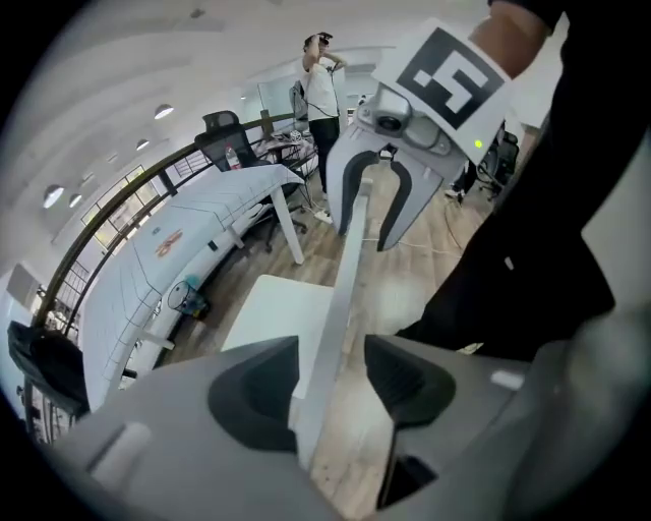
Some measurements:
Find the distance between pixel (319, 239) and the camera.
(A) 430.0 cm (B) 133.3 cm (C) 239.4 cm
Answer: (B)
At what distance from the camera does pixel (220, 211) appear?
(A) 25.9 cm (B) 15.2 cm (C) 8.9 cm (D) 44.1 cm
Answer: (D)
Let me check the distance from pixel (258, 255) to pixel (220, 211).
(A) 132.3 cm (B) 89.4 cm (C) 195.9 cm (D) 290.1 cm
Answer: (B)
